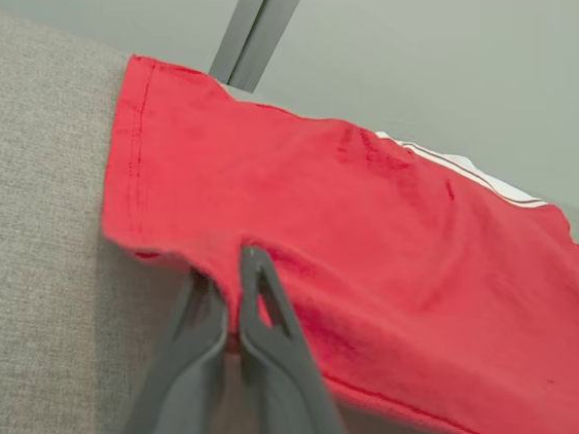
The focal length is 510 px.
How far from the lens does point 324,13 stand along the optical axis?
703mm

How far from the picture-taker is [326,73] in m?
0.761

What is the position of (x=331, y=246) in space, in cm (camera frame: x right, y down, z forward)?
(2.4, 1.6, 28.9)

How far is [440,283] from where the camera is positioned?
0.306 meters

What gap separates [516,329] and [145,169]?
0.756 ft

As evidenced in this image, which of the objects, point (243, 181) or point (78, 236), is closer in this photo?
point (78, 236)

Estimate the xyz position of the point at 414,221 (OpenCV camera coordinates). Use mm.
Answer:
(87, 3, 365)

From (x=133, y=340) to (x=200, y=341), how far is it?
12.2cm

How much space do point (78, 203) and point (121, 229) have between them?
0.095 ft

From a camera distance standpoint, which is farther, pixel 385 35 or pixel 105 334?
pixel 385 35

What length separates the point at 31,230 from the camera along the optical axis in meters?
0.199

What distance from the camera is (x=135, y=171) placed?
253 mm

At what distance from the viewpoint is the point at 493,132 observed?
3.007 ft

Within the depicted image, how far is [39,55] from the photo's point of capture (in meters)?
0.310

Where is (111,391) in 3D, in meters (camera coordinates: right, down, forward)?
(-0.063, 0.062, 0.168)

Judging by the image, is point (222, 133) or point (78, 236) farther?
point (222, 133)

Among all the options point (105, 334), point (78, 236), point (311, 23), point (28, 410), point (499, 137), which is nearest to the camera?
point (28, 410)

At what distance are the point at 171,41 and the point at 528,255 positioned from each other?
1.681 ft

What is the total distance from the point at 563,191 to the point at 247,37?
728 millimetres

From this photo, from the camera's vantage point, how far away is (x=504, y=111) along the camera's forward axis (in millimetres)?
893

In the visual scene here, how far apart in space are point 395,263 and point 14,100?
0.780ft

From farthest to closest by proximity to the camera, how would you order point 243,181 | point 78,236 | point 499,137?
point 499,137, point 243,181, point 78,236

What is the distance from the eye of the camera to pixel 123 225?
0.713ft
